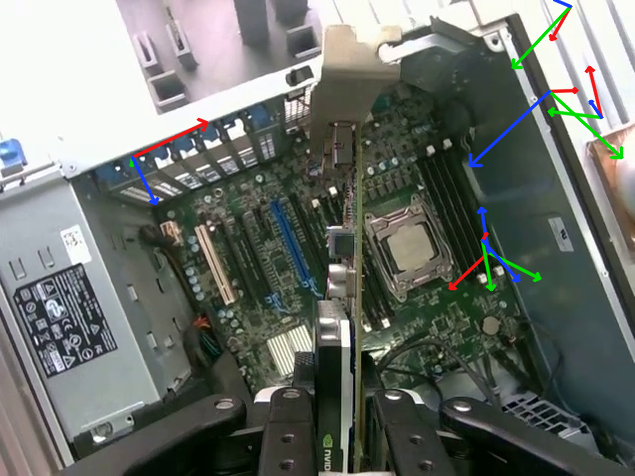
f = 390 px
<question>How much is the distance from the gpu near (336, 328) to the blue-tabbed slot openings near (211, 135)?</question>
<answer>It's about 22.5 centimetres.</answer>
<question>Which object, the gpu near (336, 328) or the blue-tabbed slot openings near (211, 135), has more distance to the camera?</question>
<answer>I'd go with the blue-tabbed slot openings.</answer>
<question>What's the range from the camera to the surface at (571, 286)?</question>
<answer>Roughly 32.8 centimetres.</answer>
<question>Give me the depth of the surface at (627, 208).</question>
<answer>45.3 centimetres, roughly.</answer>
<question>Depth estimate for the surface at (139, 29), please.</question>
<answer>Looks like 42.6 centimetres.</answer>
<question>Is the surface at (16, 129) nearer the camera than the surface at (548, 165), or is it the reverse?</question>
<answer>That would be the surface at (548, 165).</answer>
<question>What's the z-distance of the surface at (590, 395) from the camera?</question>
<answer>Approximately 36.5 centimetres.</answer>
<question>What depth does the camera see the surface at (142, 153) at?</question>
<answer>30.3 centimetres or so.</answer>
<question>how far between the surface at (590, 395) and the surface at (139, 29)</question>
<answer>I'd say 59.7 centimetres.</answer>
